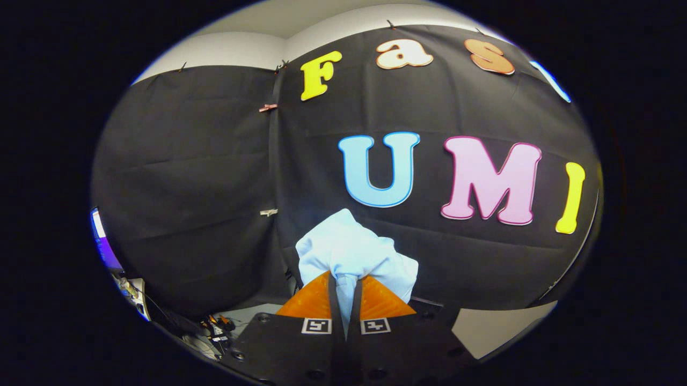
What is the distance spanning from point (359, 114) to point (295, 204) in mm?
662

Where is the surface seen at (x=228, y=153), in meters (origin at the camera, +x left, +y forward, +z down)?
(0.680, 0.800, -0.308)

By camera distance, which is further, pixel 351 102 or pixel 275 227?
pixel 275 227

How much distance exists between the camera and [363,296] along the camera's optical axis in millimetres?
102

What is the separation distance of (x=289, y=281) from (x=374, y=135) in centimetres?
122.5

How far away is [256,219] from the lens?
37.87 inches

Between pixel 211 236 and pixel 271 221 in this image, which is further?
pixel 271 221

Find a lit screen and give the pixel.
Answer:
(101, 236)

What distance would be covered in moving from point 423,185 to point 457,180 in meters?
0.12

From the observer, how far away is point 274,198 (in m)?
1.05

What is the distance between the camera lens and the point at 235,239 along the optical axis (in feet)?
2.80

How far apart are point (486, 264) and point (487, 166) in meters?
0.41

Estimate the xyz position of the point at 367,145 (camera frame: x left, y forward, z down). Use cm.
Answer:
(-7.5, 66.5, -24.9)

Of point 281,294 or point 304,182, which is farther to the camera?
point 281,294

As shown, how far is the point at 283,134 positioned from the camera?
3.103 feet

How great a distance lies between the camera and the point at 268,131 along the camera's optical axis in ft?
3.21

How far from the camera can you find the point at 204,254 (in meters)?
0.68

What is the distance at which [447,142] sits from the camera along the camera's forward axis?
0.49 metres
